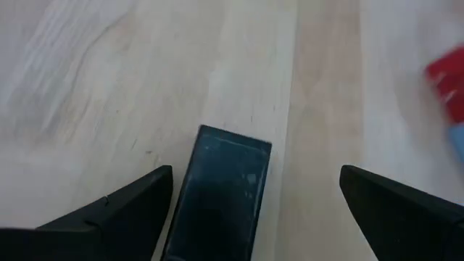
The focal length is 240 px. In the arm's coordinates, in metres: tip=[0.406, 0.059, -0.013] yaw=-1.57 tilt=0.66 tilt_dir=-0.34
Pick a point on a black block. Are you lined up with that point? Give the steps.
Black block: at (221, 192)
Spot straight below the gripper: (255, 173)
Error right in the picture ≈ -0.021 m
Error up in the picture ≈ -0.009 m
Picture right, in the arm's axes = (cos(yaw), sin(yaw)) = (cos(-1.57), sin(-1.57)) = (0.001, -1.000)
Picture up, in the arm's axes = (-sin(yaw), cos(yaw)) = (1.000, 0.001)
Move = error right * picture right + error up * picture up = -0.021 * (0.001, -1.000) + (-0.009) * (1.000, 0.001) = (-0.009, 0.021) m
New position = tip + move = (0.406, 0.059) + (-0.009, 0.021) = (0.397, 0.080) m
Length of the move = sqrt((-0.009)^2 + 0.021^2) = 0.023 m
Lined up (within 0.02 m)? 0.023 >= 0.02, so no
